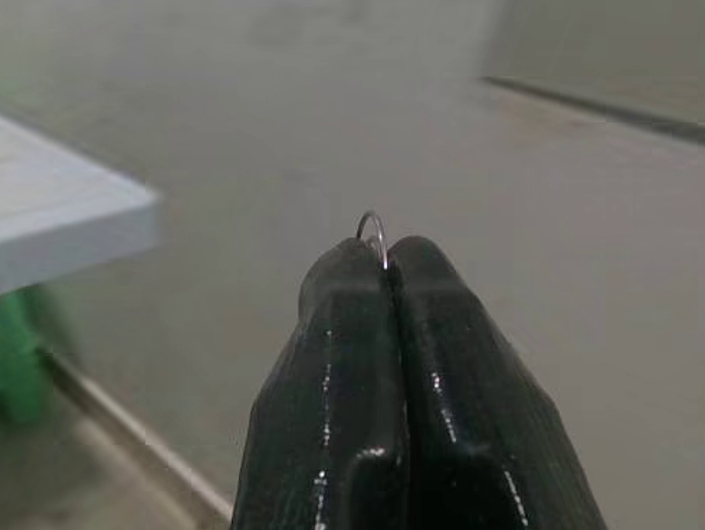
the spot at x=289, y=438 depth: 6 cm.
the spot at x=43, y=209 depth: 43 cm.
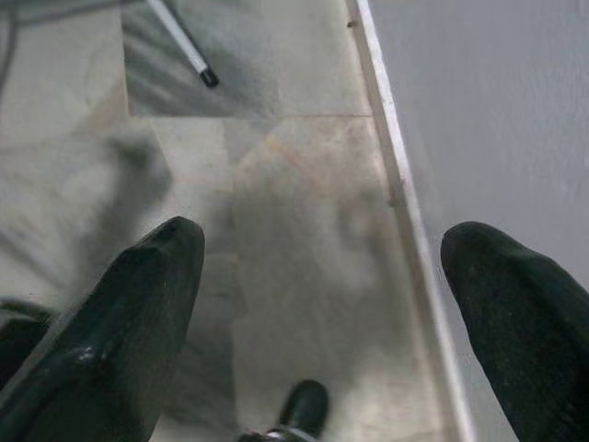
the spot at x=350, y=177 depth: 71 cm.
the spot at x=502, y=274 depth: 7 cm.
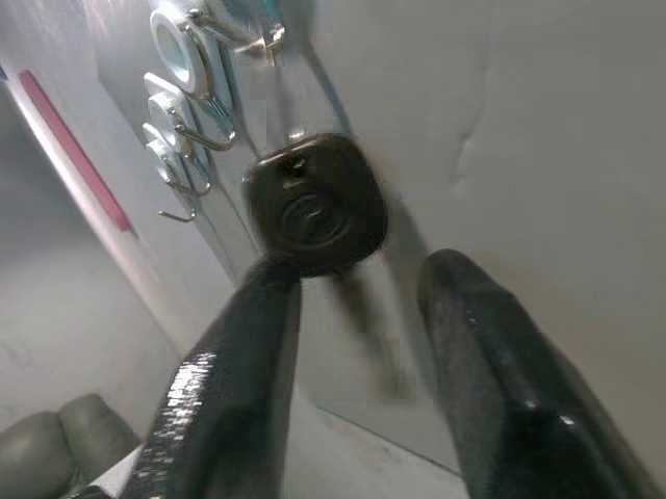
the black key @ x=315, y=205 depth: 11 cm.
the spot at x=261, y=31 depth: 11 cm.
